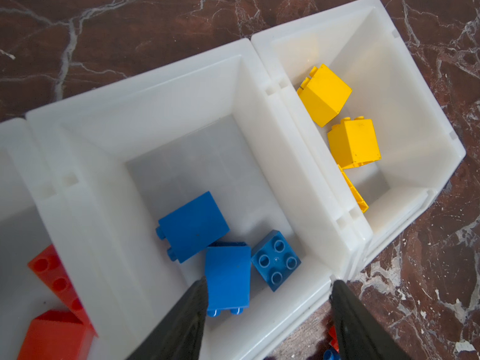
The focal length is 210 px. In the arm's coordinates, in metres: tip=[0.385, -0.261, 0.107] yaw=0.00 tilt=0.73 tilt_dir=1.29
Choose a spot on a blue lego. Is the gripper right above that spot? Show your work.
Blue lego: at (229, 278)
Where the gripper would land: (247, 268)
Error right in the image ~ -0.013 m
Error up in the image ~ -0.005 m
Image right, in the arm's axes = (cos(yaw), sin(yaw)) = (cos(0.00), sin(0.00)) = (1.000, 0.000)
Image up, in the arm's axes = (-sin(yaw), cos(yaw)) = (0.000, 1.000)
Move = error right * image right + error up * image up = -0.013 * (1.000, 0.000) + (-0.005) * (0.000, 1.000) = (-0.013, -0.005) m
Goal = tip + move = (0.385, -0.261) + (-0.013, -0.005) = (0.372, -0.266) m
Distance to move = sqrt((-0.013)**2 + (-0.005)**2) = 0.014 m
Lined up (within 0.02 m)? 0.014 < 0.02, so yes
